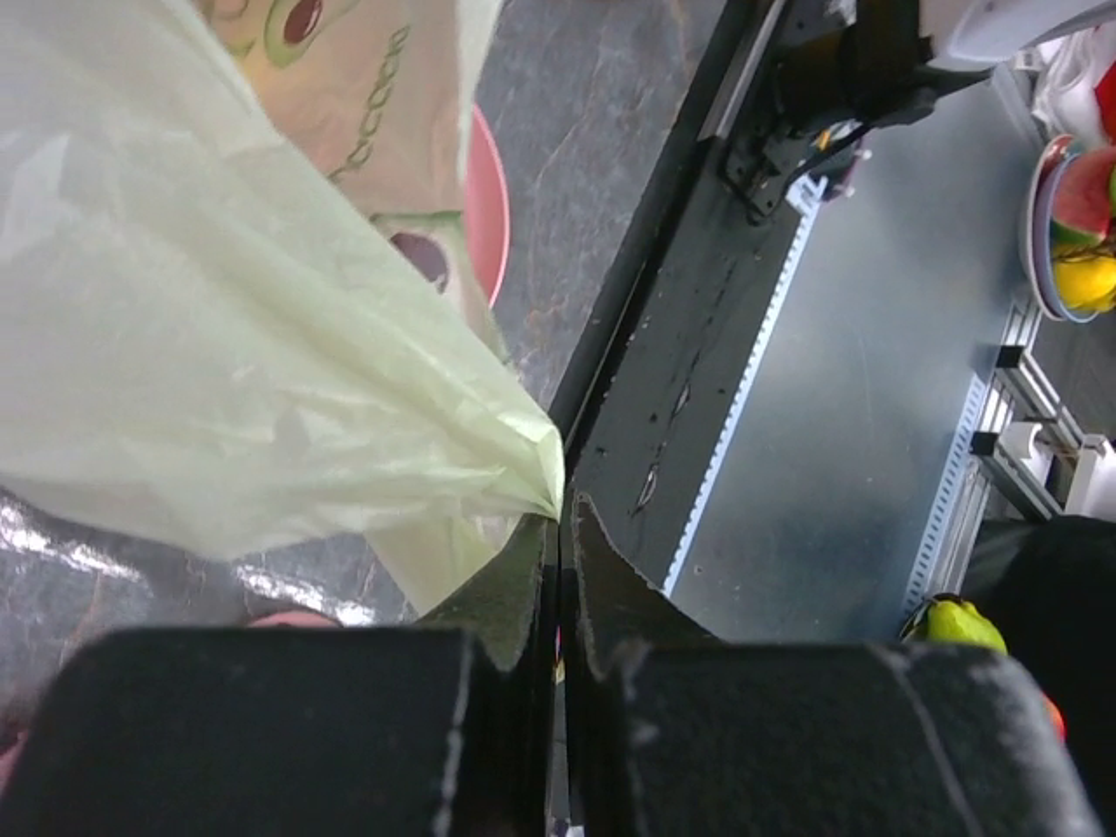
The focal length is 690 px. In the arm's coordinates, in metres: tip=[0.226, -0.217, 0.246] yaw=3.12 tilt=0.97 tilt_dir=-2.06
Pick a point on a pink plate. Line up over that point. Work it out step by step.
Pink plate: at (485, 190)
Spot straight below the gripper: (307, 436)
Error right in the picture: about 0.090 m
Error up in the picture: about 0.130 m
Picture right, in the arm's axes = (cos(yaw), sin(yaw)) = (cos(3.12), sin(3.12)) = (-1.000, 0.022)
Picture up, in the arm's axes = (-sin(yaw), cos(yaw)) = (-0.022, -1.000)
Move = error right * picture right + error up * picture up = 0.090 * (-1.000, 0.022) + 0.130 * (-0.022, -1.000) = (-0.093, -0.128) m
New position = tip + move = (0.226, -0.217) + (-0.093, -0.128) = (0.133, -0.345) m
Distance to move = sqrt((-0.093)^2 + (-0.128)^2) = 0.158 m
Lined up before the move (within 0.02 m)? 0.158 >= 0.02, so no
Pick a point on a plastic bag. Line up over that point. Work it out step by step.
Plastic bag: at (374, 426)
Spot straight below the gripper: (307, 436)
Error right in the picture: about -0.034 m, ignoring height (the point only appears right of the landing spot because of the viewpoint)
Error up in the picture: about 0.017 m
Picture right, in the arm's axes = (cos(yaw), sin(yaw)) = (cos(3.12), sin(3.12)) = (-1.000, 0.022)
Picture up, in the arm's axes = (-sin(yaw), cos(yaw)) = (-0.022, -1.000)
Move = error right * picture right + error up * picture up = -0.034 * (-1.000, 0.022) + 0.017 * (-0.022, -1.000) = (0.034, -0.018) m
New position = tip + move = (0.226, -0.217) + (0.034, -0.018) = (0.260, -0.235) m
Distance to move = sqrt(0.034^2 + (-0.018)^2) = 0.038 m
Lined up before the move (within 0.02 m)? 0.038 >= 0.02, so no
